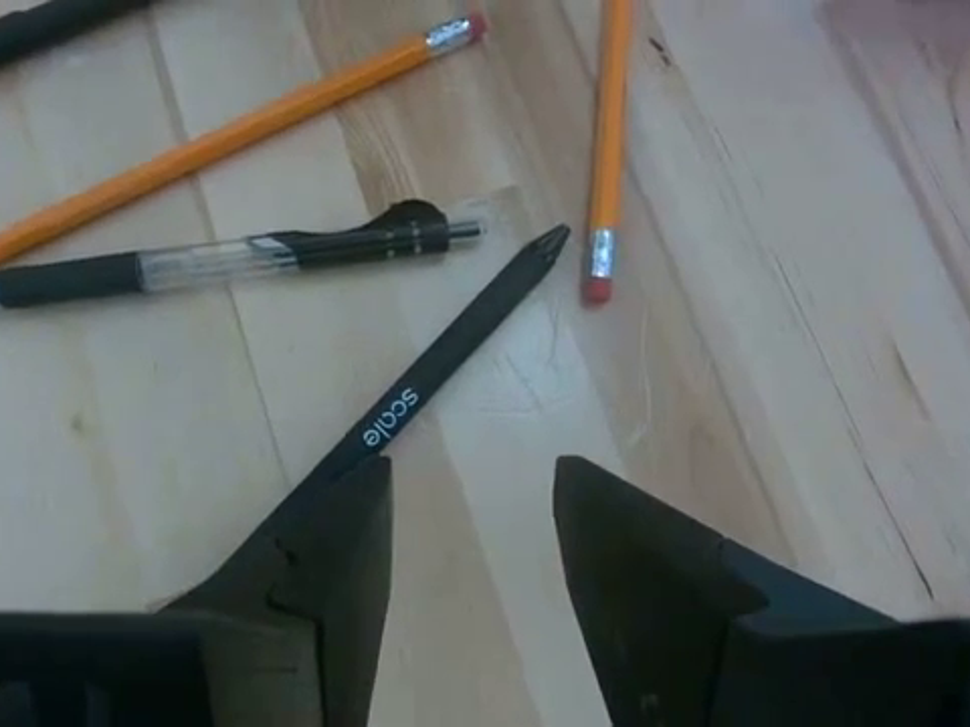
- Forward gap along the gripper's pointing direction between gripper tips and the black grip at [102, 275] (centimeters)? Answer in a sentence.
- Along the tool axis, the black grip at [102, 275] sits beyond the tool tip by 7.5 centimeters.
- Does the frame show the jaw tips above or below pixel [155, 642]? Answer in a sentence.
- The jaw tips appear above pixel [155, 642] in the frame.
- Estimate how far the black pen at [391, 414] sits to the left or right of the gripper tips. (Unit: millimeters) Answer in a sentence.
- Laterally, the black pen at [391, 414] lies away from the gripper tips by 16 millimeters left.
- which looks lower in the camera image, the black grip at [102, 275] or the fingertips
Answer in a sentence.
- The fingertips are lower in the camera image.
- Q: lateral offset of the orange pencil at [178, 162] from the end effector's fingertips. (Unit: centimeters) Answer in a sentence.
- The lateral offset of the orange pencil at [178, 162] from the gripper fingertips is 7.7 centimeters left.
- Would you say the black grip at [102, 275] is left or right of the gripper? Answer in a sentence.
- To reach the black grip at [102, 275], the hand has to go left.
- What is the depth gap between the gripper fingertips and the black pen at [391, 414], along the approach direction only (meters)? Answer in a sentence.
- The approach depth from the fingertips to the black pen at [391, 414] is about 0.058 meters.
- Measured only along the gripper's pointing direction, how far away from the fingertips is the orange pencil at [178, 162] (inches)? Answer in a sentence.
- The approach depth from the fingertips to the orange pencil at [178, 162] is about 3.8 inches.
